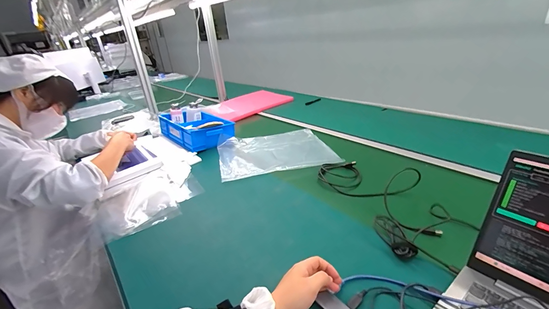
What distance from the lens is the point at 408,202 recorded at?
67.5 centimetres

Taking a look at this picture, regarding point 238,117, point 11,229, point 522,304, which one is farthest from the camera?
point 238,117

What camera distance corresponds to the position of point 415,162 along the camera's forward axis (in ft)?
2.823

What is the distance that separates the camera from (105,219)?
0.733m

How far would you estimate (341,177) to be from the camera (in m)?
0.801

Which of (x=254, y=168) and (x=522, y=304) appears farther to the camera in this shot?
(x=254, y=168)

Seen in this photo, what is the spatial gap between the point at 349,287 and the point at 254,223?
264 millimetres

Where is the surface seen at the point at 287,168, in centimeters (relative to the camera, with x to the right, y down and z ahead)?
(4.2, 4.3, 86.4)

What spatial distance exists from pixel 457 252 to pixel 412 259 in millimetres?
116

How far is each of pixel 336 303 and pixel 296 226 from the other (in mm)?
210

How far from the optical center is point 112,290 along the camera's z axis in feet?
3.122

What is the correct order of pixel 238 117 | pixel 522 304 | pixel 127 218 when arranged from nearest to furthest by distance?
pixel 522 304 < pixel 127 218 < pixel 238 117

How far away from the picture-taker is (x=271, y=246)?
580 millimetres

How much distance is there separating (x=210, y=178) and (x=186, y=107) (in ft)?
2.220

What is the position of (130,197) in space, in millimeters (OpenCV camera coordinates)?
(-451, 135, 850)

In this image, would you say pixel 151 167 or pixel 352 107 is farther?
pixel 352 107

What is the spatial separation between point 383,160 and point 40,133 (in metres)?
1.235

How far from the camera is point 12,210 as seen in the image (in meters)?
0.789

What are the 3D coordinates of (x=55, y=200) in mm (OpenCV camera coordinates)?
(-584, 122, 721)

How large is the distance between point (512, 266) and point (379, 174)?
49.1cm

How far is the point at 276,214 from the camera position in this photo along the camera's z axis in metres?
0.663

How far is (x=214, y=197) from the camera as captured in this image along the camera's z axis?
75.0cm

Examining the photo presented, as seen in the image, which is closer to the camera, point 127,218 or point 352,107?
point 127,218
